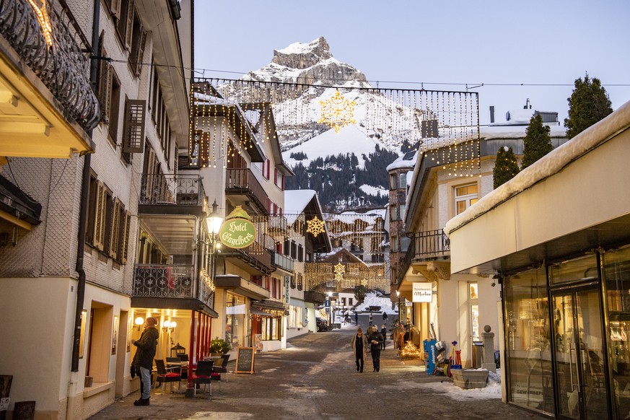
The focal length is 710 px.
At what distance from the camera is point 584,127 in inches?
483

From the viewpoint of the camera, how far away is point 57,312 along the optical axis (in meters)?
11.9

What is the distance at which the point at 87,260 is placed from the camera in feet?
44.7

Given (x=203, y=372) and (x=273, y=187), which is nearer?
(x=203, y=372)

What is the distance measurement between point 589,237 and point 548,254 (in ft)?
6.75

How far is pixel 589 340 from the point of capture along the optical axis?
10.9 meters

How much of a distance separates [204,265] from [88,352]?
33.4 ft

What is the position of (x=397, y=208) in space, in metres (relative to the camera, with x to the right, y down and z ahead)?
(7.68, -0.17, 65.38)

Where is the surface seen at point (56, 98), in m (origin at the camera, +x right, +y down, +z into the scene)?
(-2.58, -1.11, 7.05)

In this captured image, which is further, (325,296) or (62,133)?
(325,296)

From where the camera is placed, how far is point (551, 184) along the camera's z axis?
10.1 m

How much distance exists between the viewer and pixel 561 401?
1202 centimetres

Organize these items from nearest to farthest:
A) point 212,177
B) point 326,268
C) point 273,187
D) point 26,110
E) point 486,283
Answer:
point 26,110 → point 486,283 → point 212,177 → point 273,187 → point 326,268

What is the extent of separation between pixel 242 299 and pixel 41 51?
31774mm

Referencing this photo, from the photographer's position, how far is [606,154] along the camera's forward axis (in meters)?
8.34

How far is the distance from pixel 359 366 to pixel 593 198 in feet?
60.4

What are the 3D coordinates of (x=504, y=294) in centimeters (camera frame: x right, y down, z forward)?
(404, 181, 1510)

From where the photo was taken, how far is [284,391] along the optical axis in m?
19.0

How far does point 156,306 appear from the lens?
744 inches

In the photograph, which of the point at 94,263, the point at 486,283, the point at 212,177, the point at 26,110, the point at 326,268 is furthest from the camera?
the point at 326,268

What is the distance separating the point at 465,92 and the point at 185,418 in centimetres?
918

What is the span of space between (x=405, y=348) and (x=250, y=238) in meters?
11.2

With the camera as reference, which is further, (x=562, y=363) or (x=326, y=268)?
(x=326, y=268)
